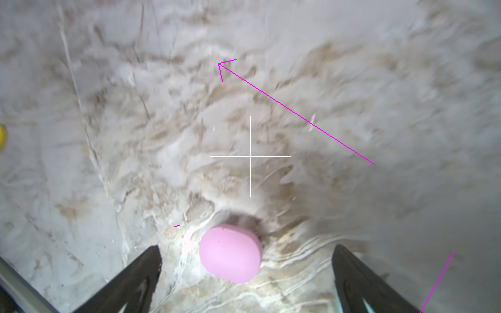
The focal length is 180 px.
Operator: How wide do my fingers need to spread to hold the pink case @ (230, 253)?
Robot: 63 mm
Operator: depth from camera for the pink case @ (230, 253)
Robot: 166 mm
